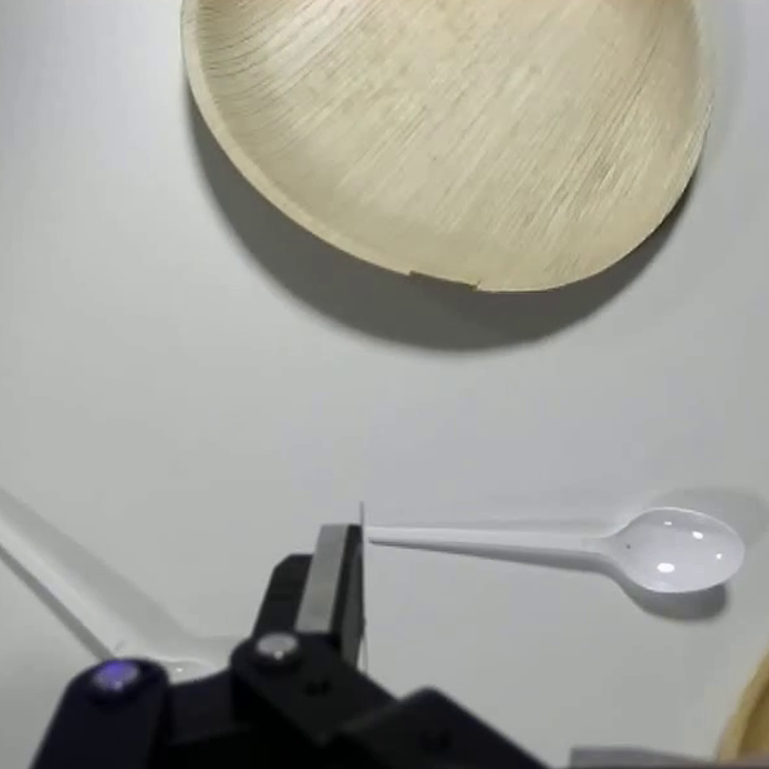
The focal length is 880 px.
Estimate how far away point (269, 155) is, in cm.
39.6
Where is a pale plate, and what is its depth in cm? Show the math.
Location: (449, 139)
Edges: (214, 138), (705, 138)
Apparent size = 705 − 214 = 491 px
Real size ≈ 22.8 cm
Distance from the camera = focal length × real size / apparent size = 880 × 22.8 / 491 = 40.9 cm
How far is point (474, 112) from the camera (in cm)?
42.7
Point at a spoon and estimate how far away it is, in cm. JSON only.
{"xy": [567, 546], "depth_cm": 39.5}
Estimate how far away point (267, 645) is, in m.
0.112
